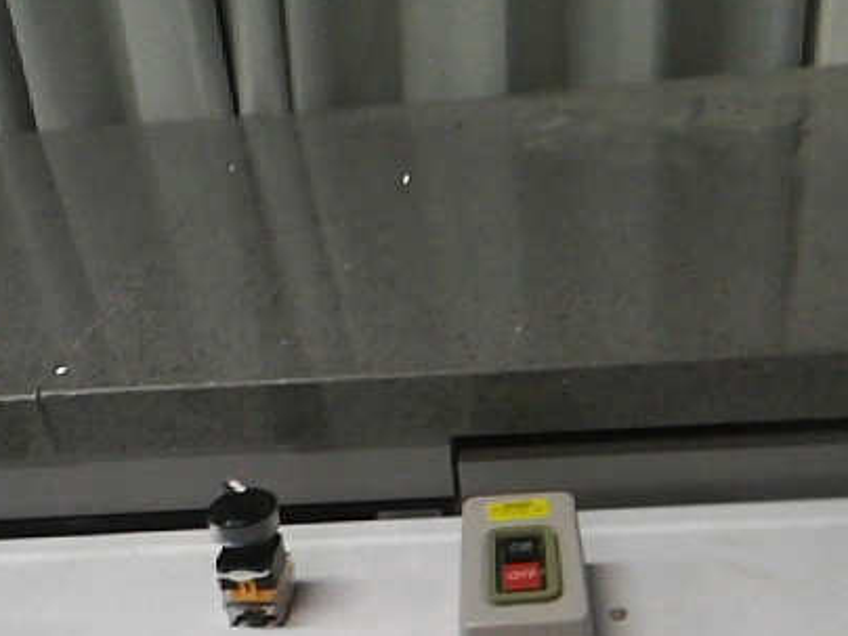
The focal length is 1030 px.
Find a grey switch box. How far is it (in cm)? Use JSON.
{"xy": [525, 626], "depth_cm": 44.1}
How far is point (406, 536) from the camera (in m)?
0.587
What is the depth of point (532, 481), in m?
0.591
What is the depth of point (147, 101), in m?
1.119
